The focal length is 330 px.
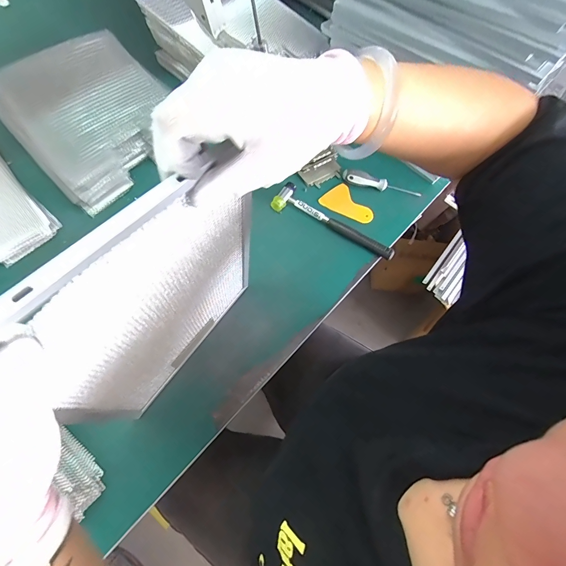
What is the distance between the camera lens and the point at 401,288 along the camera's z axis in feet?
4.338

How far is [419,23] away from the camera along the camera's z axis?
0.486m

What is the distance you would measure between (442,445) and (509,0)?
1.756 feet

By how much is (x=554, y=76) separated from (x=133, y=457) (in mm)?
1539

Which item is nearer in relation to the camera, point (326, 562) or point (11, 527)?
point (11, 527)

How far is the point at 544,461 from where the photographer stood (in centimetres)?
7.8

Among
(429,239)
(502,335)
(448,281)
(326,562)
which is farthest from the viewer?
(429,239)

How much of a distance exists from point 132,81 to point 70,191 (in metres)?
0.261

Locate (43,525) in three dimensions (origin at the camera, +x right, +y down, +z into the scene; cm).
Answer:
(-14.8, 15.0, 20.3)

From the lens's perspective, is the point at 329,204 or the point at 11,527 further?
the point at 329,204

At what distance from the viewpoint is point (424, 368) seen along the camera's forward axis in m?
0.274

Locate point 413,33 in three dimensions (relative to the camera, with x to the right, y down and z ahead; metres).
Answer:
(0.200, -0.381, 0.501)

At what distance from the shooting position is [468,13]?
45.0 cm

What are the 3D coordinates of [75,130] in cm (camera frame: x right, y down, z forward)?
(-37.3, -27.4, 59.0)

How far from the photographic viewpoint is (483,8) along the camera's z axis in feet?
1.421

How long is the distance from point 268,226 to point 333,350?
30.5cm

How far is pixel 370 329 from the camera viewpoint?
1.305m

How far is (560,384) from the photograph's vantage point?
20.2 cm

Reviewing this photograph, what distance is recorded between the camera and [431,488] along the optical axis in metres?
0.224

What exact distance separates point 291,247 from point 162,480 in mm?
432

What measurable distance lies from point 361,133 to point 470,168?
0.155m

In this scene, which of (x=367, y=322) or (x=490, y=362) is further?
(x=367, y=322)

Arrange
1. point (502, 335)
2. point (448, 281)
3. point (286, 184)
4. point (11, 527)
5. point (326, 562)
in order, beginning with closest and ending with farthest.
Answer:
point (11, 527) < point (326, 562) < point (502, 335) < point (286, 184) < point (448, 281)
